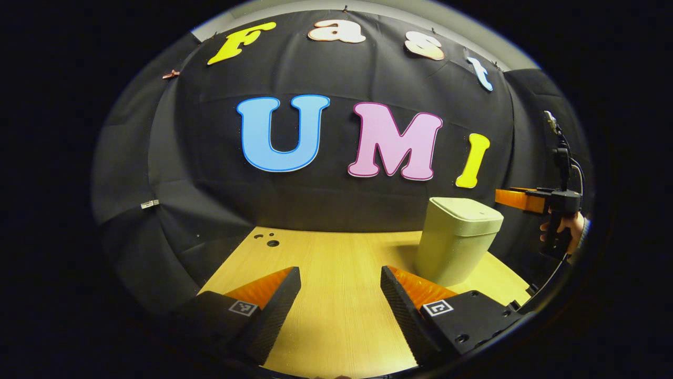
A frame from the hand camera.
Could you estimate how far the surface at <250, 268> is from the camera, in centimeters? 45.0 cm
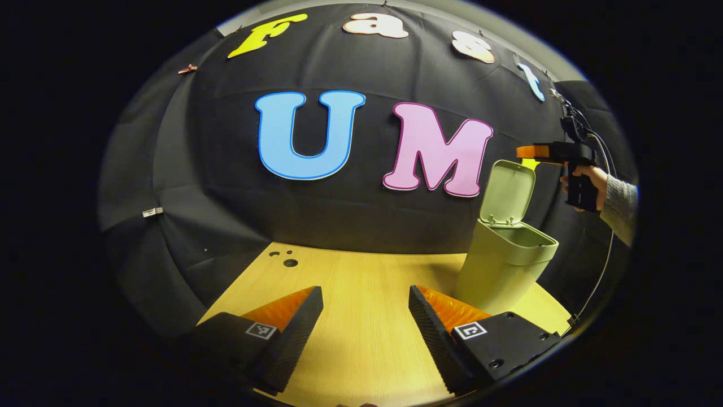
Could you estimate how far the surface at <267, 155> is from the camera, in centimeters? 45.3 cm
